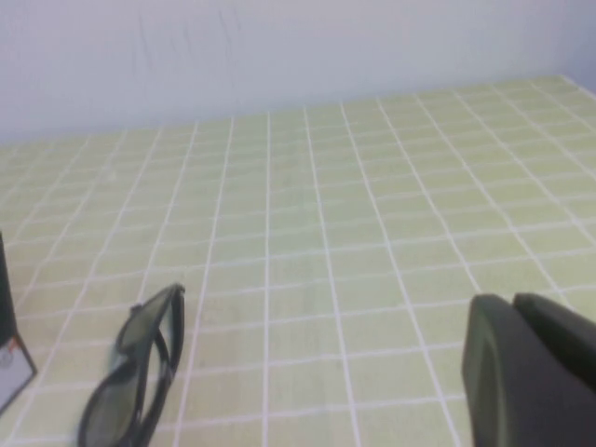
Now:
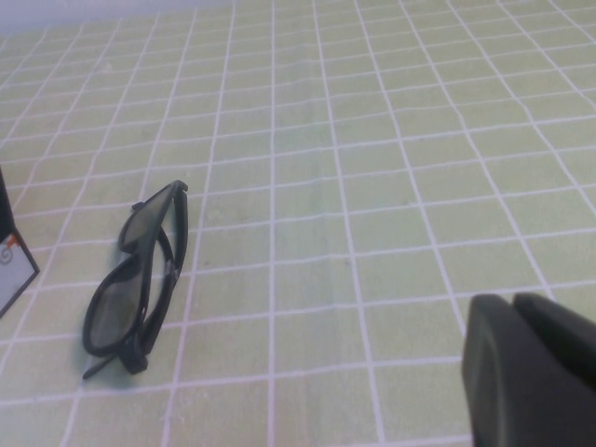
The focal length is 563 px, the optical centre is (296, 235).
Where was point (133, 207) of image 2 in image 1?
[131, 308]
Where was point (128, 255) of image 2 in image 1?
[124, 357]
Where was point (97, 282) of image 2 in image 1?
[93, 384]
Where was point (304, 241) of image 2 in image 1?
[298, 342]
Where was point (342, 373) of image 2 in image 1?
out of view
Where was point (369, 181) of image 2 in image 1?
[359, 283]
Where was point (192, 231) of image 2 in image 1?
[188, 332]
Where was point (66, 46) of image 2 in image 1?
[74, 154]
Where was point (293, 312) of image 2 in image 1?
[287, 414]
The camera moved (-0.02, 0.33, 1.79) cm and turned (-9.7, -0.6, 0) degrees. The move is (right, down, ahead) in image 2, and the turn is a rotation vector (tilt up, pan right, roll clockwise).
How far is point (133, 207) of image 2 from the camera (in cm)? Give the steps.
Same point in image 1: (131, 308)
Lens distortion: small
With the camera's turn undone = (131, 308) rotated by (9.7, 0.6, 0) degrees = (139, 212)
Disparity in x = 139 - 133 = 6 px, too small to triangulate
Estimated depth ~ 41.3 cm
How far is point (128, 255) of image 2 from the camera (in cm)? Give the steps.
Same point in image 1: (124, 357)
Lens distortion: small
With the camera's turn undone = (124, 357) rotated by (9.7, 0.6, 0) degrees = (134, 260)
Disparity in x = 134 - 128 = 6 px, too small to triangulate
Estimated depth ~ 37.5 cm
